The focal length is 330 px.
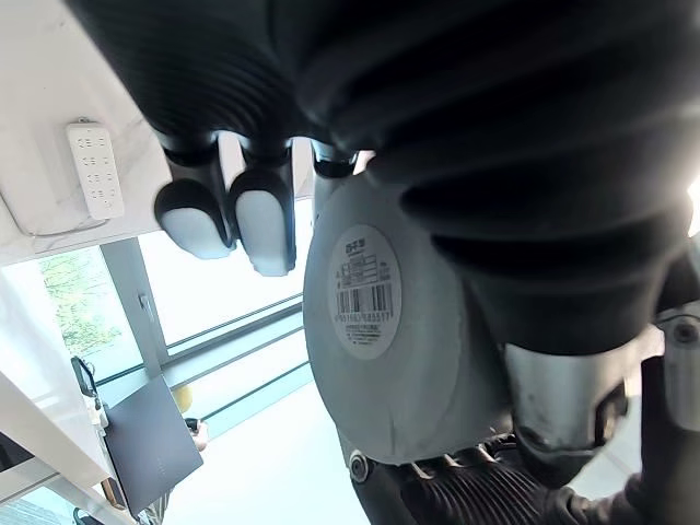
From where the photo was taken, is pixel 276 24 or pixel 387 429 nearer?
pixel 276 24

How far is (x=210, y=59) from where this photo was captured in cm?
6.4

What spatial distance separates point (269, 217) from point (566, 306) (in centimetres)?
8.5

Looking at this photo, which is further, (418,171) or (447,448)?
(447,448)

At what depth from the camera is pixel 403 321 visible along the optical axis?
0.304 ft

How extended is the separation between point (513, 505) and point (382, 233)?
103 mm

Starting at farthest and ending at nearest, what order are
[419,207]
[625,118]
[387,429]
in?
[387,429], [419,207], [625,118]

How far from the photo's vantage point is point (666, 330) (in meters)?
0.093

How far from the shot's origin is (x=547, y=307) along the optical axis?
6.3cm

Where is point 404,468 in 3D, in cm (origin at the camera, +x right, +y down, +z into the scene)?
(1.7, 7.3, 12.2)

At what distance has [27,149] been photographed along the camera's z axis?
2.096 feet

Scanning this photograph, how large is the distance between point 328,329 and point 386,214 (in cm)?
4.7

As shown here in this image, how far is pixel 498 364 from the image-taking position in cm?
7.9

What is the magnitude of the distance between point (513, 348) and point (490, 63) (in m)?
0.055

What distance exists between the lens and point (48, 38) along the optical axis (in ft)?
1.784

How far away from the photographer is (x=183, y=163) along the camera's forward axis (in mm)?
93

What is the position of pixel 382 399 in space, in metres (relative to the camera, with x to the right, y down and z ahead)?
(0.007, 0.038, 0.098)

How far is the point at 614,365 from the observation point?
0.069 metres

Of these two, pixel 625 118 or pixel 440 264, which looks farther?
pixel 440 264

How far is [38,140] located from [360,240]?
85.5 cm

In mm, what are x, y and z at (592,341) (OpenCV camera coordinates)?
(46, 14, 65)

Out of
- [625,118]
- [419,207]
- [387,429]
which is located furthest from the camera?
[387,429]

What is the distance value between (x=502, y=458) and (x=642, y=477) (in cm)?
4.7
